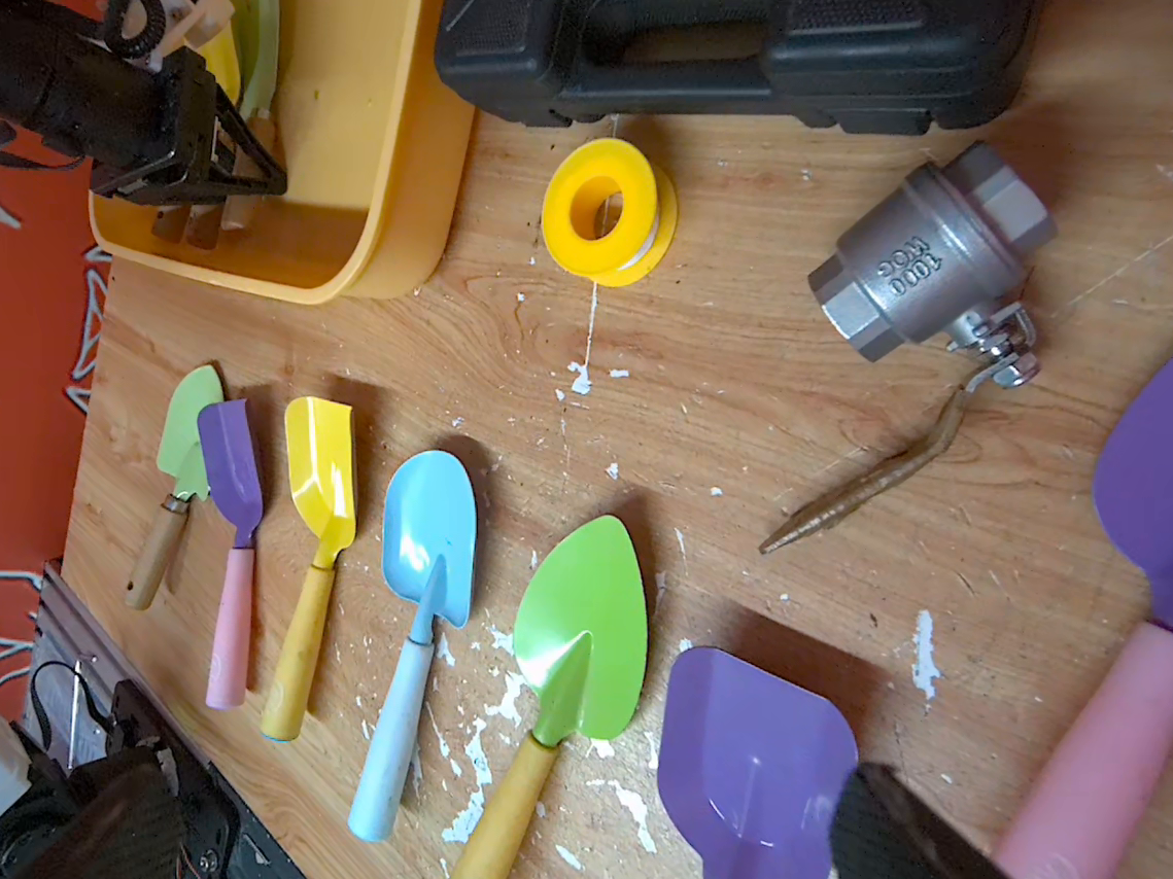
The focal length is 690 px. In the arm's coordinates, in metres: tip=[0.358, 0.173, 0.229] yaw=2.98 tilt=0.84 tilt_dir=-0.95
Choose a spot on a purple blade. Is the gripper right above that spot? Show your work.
Purple blade: at (757, 753)
Spot straight below the gripper: (859, 601)
Gap right in the picture: about -0.037 m
Gap up in the picture: about -0.058 m
Picture right, in the arm's axes = (cos(yaw), sin(yaw)) = (cos(2.98), sin(2.98)) = (-0.987, 0.161)
Picture up, in the arm's axes = (-sin(yaw), cos(yaw)) = (-0.161, -0.987)
Move = gap right * picture right + gap up * picture up = -0.037 * (-0.987, 0.161) + (-0.058) * (-0.161, -0.987) = (0.046, 0.051) m
New position = tip + move = (0.358, 0.173) + (0.046, 0.051) = (0.404, 0.224) m
Length of the move = sqrt(0.046^2 + 0.051^2) = 0.069 m
Lined up (within 0.02 m)? 0.069 >= 0.02, so no
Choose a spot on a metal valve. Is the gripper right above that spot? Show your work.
Metal valve: at (922, 274)
Spot straight below the gripper: (859, 601)
Gap right in the picture: about 0.031 m
Gap up in the picture: about 0.103 m
Picture right, in the arm's axes = (cos(yaw), sin(yaw)) = (cos(2.98), sin(2.98)) = (-0.987, 0.161)
Picture up, in the arm's axes = (-sin(yaw), cos(yaw)) = (-0.161, -0.987)
Move = gap right * picture right + gap up * picture up = 0.031 * (-0.987, 0.161) + 0.103 * (-0.161, -0.987) = (-0.047, -0.097) m
New position = tip + move = (0.358, 0.173) + (-0.047, -0.097) = (0.311, 0.076) m
Length of the move = sqrt((-0.047)^2 + (-0.097)^2) = 0.108 m
Lined up (within 0.02 m)? 0.108 >= 0.02, so no
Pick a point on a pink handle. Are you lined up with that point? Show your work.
Pink handle: at (1059, 852)
Spot straight below the gripper: (859, 601)
Gap right in the picture: about 0.057 m
Gap up in the picture: about -0.056 m
Picture right, in the arm's axes = (cos(yaw), sin(yaw)) = (cos(2.98), sin(2.98)) = (-0.987, 0.161)
Picture up, in the arm's axes = (-sin(yaw), cos(yaw)) = (-0.161, -0.987)
Move = gap right * picture right + gap up * picture up = 0.057 * (-0.987, 0.161) + (-0.056) * (-0.161, -0.987) = (-0.047, 0.064) m
New position = tip + move = (0.358, 0.173) + (-0.047, 0.064) = (0.311, 0.237) m
Length of the move = sqrt((-0.047)^2 + 0.064^2) = 0.079 m
Lined up (within 0.02 m)? 0.079 >= 0.02, so no
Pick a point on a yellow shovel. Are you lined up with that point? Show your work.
Yellow shovel: at (317, 419)
Spot straight below the gripper: (859, 601)
Gap right in the picture: about -0.305 m
Gap up in the picture: about 0.077 m
Picture right, in the arm's axes = (cos(yaw), sin(yaw)) = (cos(2.98), sin(2.98)) = (-0.987, 0.161)
Picture up, in the arm's axes = (-sin(yaw), cos(yaw)) = (-0.161, -0.987)
Move = gap right * picture right + gap up * picture up = -0.305 * (-0.987, 0.161) + 0.077 * (-0.161, -0.987) = (0.289, -0.125) m
New position = tip + move = (0.358, 0.173) + (0.289, -0.125) = (0.647, 0.048) m
Length of the move = sqrt(0.289^2 + (-0.125)^2) = 0.315 m
Lined up (within 0.02 m)? 0.315 >= 0.02, so no
